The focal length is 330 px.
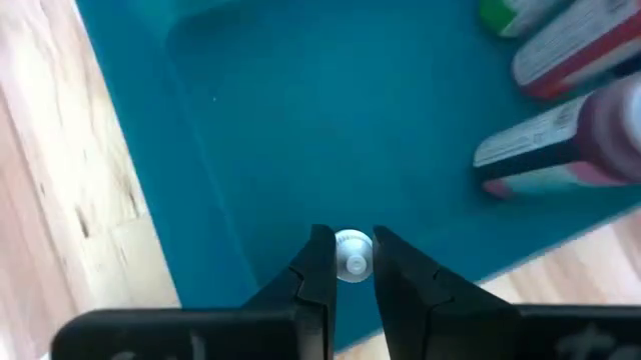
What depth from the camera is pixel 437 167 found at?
0.18 m

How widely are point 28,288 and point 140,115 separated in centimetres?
11.5

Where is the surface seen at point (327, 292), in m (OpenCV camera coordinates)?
(0.001, 0.022, 0.065)

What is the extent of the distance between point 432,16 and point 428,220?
0.12 m

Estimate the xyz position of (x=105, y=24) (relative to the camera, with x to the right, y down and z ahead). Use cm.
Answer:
(-8.2, -6.0, 12.2)

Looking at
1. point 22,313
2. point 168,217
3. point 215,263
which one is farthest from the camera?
point 22,313

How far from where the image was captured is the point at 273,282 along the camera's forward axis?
68 millimetres

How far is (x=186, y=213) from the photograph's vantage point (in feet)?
0.41

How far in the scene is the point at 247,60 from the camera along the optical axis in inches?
7.12

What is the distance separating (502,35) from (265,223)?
17.1cm

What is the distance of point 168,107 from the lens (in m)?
0.15

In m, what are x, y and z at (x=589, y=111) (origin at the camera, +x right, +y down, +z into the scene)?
(0.087, -0.023, 0.105)

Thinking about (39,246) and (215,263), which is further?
(39,246)

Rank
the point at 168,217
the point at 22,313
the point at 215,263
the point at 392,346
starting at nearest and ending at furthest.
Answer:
the point at 392,346 → the point at 168,217 → the point at 215,263 → the point at 22,313

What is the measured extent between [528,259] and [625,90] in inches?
2.31

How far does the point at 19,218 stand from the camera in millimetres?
162

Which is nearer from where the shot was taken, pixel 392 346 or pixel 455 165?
pixel 392 346

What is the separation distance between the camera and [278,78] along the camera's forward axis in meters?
0.18

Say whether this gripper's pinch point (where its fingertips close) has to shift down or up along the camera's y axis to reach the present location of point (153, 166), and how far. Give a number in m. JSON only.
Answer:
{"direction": "up", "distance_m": 0.024}

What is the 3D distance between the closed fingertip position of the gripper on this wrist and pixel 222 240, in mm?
71

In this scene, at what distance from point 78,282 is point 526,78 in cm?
25.5

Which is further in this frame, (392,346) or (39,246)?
(39,246)

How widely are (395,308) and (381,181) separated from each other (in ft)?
0.33

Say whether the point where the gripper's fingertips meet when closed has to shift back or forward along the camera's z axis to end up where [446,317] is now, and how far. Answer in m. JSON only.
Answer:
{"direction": "back", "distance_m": 0.056}

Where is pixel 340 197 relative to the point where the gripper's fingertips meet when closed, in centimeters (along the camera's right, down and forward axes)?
(-0.1, -1.1, 6.2)

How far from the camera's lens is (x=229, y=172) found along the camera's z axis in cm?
17.0

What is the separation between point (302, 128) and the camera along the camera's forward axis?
0.18 m
